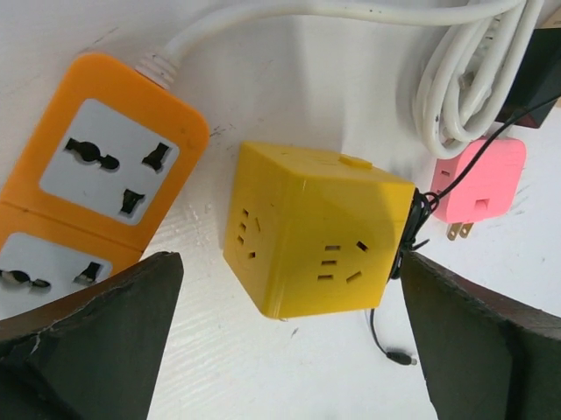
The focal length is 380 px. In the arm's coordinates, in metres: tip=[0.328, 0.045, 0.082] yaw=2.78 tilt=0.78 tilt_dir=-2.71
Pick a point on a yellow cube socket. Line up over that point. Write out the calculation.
Yellow cube socket: pixel (320, 206)
Where the gripper would land: (293, 255)
Offset right in the picture ~ 0.003 m
Offset up in the picture ~ 0.024 m
Picture right, in the arm's axes = (cos(yaw), sin(yaw)) = (cos(2.78), sin(2.78)) = (-0.935, 0.354)
Picture up, in the arm's axes = (-sin(yaw), cos(yaw)) = (-0.354, -0.935)
Move = offset right * picture right + offset up * picture up = 0.003 * (-0.935, 0.354) + 0.024 * (-0.354, -0.935) = (-0.011, -0.021) m
Goal = tip + move = (0.328, 0.045) + (-0.011, -0.021) = (0.317, 0.024) m
Length of the move = sqrt((-0.011)**2 + (-0.021)**2) = 0.024 m
Lined up already (within 0.02 m)? 0.024 >= 0.02, so no
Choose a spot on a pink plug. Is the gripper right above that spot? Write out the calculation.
Pink plug: pixel (478, 201)
Where the gripper would land: (293, 255)
Offset right in the picture ~ 0.154 m
Offset up in the picture ~ -0.012 m, after correcting for the viewing angle (in raw pixels, the point is above the landing spot)
Picture right, in the arm's axes = (cos(yaw), sin(yaw)) = (cos(2.78), sin(2.78)) = (-0.935, 0.354)
Picture up, in the arm's axes = (-sin(yaw), cos(yaw)) = (-0.354, -0.935)
Move = offset right * picture right + offset up * picture up = 0.154 * (-0.935, 0.354) + (-0.012) * (-0.354, -0.935) = (-0.140, 0.066) m
Goal = tip + move = (0.328, 0.045) + (-0.140, 0.066) = (0.188, 0.111) m
Length of the move = sqrt((-0.140)**2 + 0.066**2) = 0.155 m
Lined up (within 0.02 m)? 0.155 >= 0.02, so no
